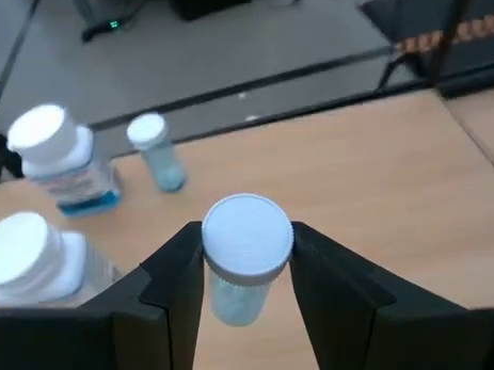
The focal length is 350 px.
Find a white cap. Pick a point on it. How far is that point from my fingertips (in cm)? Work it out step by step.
Where the fingertips would meet: at (244, 242), depth ≈ 11.0 cm
White cap: at (248, 232), depth ≈ 9.5 cm
Forward = object depth − fingertip depth = 9.5 − 11.0 = -1.5 cm
Right of the fingertips ≈ 0.0 cm
Down from the fingertips ≈ -0.5 cm
Straight-line distance = √(forward² + right² + down²) = √((-1.5)² + 0.0² + (-0.5)²) = 1.6 cm
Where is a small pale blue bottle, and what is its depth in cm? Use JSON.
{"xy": [148, 130], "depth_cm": 22.7}
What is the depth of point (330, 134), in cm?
27.2
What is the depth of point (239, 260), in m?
0.09
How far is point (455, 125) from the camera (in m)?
0.26
